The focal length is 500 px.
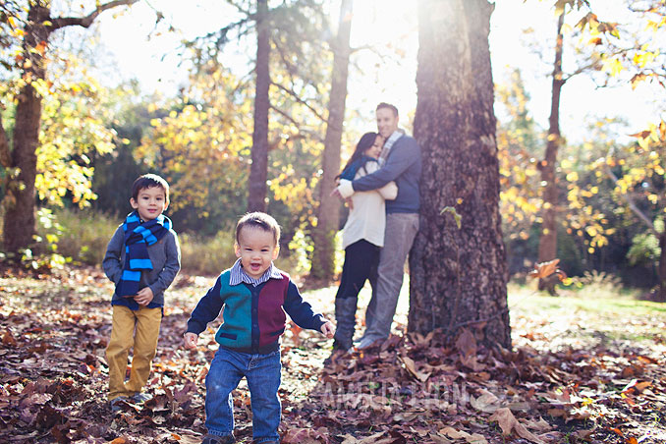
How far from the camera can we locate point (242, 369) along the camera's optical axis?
8.77ft

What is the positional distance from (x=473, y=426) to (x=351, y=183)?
2.29 metres

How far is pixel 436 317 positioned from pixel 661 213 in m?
25.2

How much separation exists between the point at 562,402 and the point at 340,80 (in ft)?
35.1

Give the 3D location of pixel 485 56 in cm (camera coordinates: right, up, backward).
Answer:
(149, 162, -492)

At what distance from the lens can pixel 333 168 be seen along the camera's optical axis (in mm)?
13172

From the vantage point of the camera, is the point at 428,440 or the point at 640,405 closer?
the point at 428,440

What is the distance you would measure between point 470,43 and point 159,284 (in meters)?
3.60

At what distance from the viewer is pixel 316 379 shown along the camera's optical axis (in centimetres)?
409

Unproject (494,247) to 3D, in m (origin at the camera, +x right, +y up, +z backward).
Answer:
(1.50, -0.23, -4.70)

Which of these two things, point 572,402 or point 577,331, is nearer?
point 572,402

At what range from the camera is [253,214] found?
2.71 meters

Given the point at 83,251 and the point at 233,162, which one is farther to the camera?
the point at 233,162

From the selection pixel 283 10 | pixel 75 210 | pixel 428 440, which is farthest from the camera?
pixel 75 210

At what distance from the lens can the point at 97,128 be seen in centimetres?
1113

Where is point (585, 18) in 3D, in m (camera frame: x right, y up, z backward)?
(1.90, 1.53, -3.78)

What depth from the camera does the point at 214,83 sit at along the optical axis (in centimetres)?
1284

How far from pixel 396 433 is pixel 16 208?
9542 millimetres

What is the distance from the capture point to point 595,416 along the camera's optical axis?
3289 mm

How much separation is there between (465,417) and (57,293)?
7.01m

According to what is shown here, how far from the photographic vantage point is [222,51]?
1107 centimetres

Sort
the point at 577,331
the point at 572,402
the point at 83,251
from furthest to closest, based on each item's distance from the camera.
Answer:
the point at 83,251, the point at 577,331, the point at 572,402

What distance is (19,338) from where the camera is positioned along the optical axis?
452 cm
